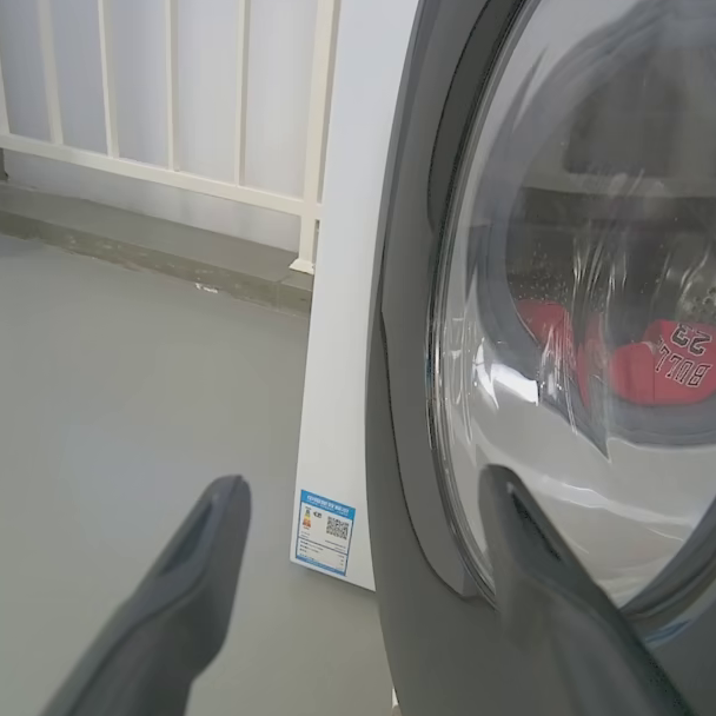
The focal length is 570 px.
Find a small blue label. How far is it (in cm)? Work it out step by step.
Position in the image: (326, 534)
Endpoints: (294, 530), (352, 537)
Apparent size = sqrt((352 - 294)^2 + (537 - 530)^2) = 58 px
Physical size ≈ 6.7 cm
Distance = focal length * physical size / apparent size = 570 * 6.7 / 58 = 65.8 cm
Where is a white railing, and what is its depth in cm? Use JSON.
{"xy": [172, 105], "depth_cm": 117.8}
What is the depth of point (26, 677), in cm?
51.7
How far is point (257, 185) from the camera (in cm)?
122.3
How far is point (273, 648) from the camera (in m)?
0.589
